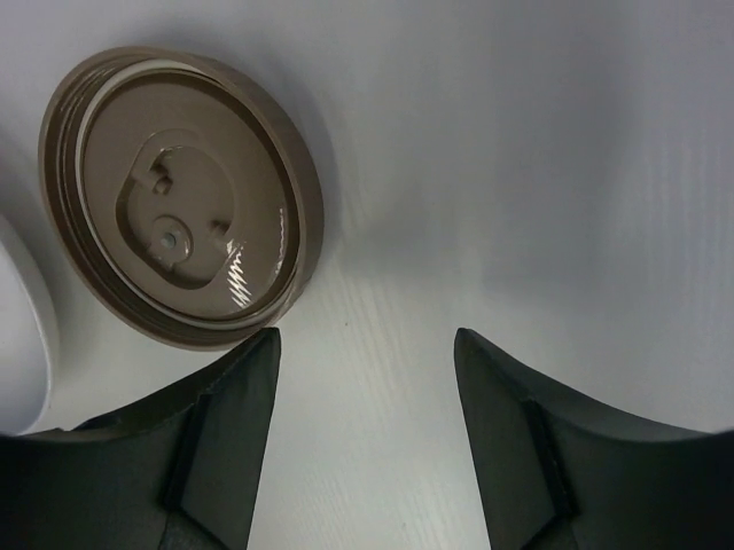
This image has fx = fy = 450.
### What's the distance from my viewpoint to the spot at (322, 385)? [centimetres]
roughly 20.0 cm

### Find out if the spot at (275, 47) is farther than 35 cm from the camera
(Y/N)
N

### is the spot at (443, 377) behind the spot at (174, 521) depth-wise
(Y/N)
Y

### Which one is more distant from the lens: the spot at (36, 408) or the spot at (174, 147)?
the spot at (36, 408)

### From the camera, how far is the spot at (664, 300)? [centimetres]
roughly 14.7 cm

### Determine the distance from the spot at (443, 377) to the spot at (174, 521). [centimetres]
roughly 12.6 cm

